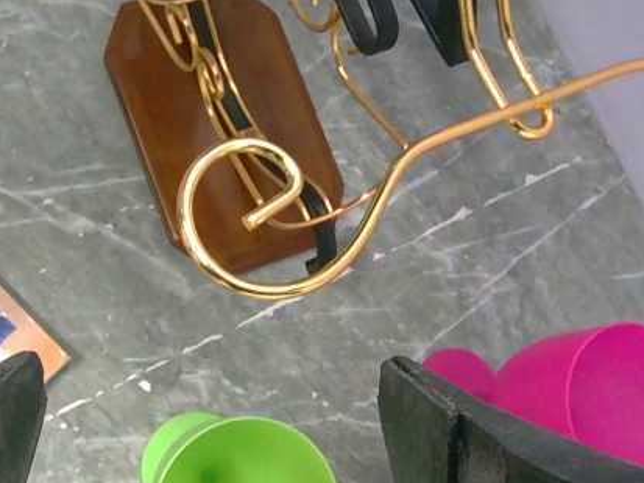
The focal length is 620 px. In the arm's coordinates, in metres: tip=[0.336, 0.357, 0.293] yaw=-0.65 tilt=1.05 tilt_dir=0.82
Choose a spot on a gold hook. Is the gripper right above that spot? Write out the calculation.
Gold hook: pixel (571, 89)
Spot straight below the gripper: (152, 380)
Gap right in the image ~ 0.114 m
Gap up in the image ~ 0.089 m
Image right, in the arm's axes = (cos(yaw), sin(yaw)) = (cos(-0.65), sin(-0.65)) = (0.796, -0.605)
Image up, in the arm's axes = (-sin(yaw), cos(yaw)) = (0.605, 0.796)
Move = gap right * image right + gap up * image up = 0.114 * (0.796, -0.605) + 0.089 * (0.605, 0.796) = (0.145, 0.002) m
New position = tip + move = (0.336, 0.357) + (0.145, 0.002) = (0.481, 0.359) m
Distance to move = sqrt(0.145**2 + 0.002**2) = 0.145 m
Lined up (within 0.02 m)? 0.145 >= 0.02, so no
